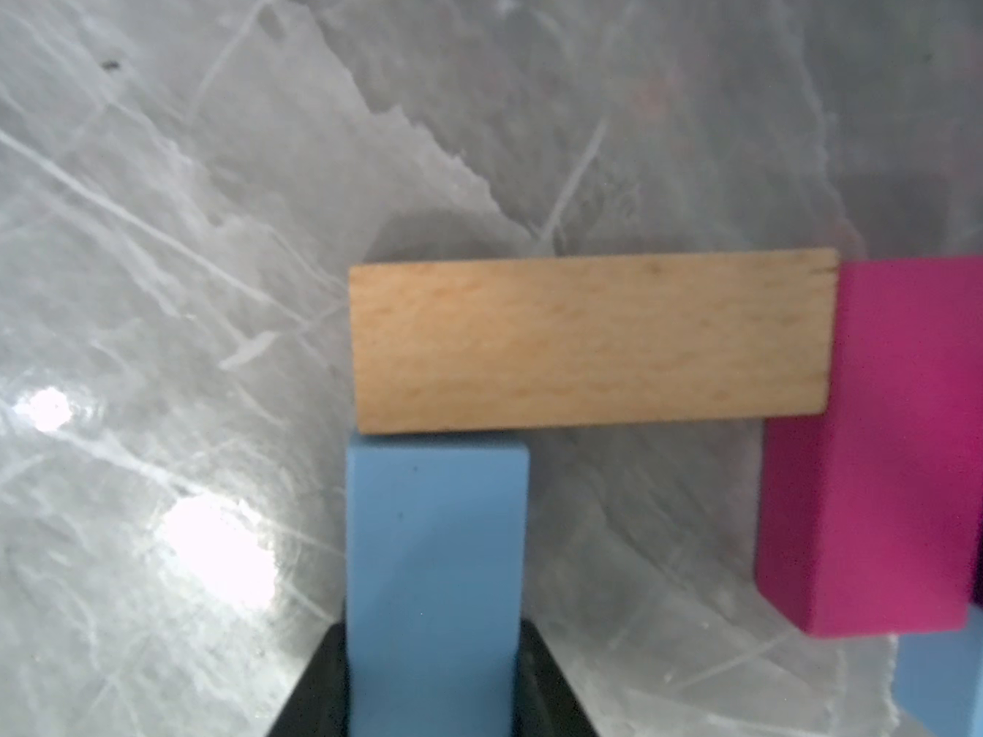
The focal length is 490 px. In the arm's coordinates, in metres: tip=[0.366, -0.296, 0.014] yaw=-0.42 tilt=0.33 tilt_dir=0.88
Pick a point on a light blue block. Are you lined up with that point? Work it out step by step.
Light blue block: at (439, 490)
Where the gripper would land: (441, 644)
Gap right in the picture ≈ -0.002 m
Gap up in the picture ≈ 0.035 m
Picture right, in the arm's axes = (cos(yaw), sin(yaw)) = (cos(-0.42), sin(-0.42)) = (0.913, -0.408)
Picture up, in the arm's axes = (-sin(yaw), cos(yaw)) = (0.408, 0.913)
Move = gap right · picture right + gap up · picture up = -0.002 · (0.913, -0.408) + 0.035 · (0.408, 0.913) = (0.012, 0.033) m
Target = tip + move = (0.366, -0.296) + (0.012, 0.033) = (0.378, -0.263) m
Distance to move = √(0.012² + 0.033²) = 0.035 m
Lined up (within 0.02 m)? 0.035 ≥ 0.02, so no
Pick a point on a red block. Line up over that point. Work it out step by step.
Red block: at (878, 469)
Where the gripper would land: (441, 644)
Gap right in the picture ≈ 0.069 m
Gap up in the picture ≈ 0.036 m
Picture right, in the arm's axes = (cos(yaw), sin(yaw)) = (cos(-0.42), sin(-0.42)) = (0.913, -0.408)
Picture up, in the arm's axes = (-sin(yaw), cos(yaw)) = (0.408, 0.913)
Move = gap right · picture right + gap up · picture up = 0.069 · (0.913, -0.408) + 0.036 · (0.408, 0.913) = (0.078, 0.005) m
Target = tip + move = (0.366, -0.296) + (0.078, 0.005) = (0.444, -0.291) m
Distance to move = √(0.078² + 0.005²) = 0.078 m
Lined up to begin with (within 0.02 m)? 0.078 ≥ 0.02, so no
